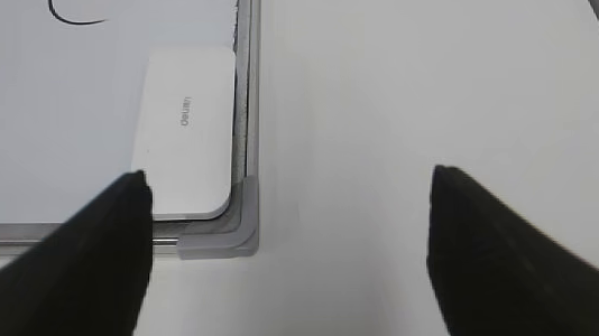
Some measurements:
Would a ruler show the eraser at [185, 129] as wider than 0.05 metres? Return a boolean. True
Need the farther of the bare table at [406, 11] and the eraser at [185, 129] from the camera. bare table
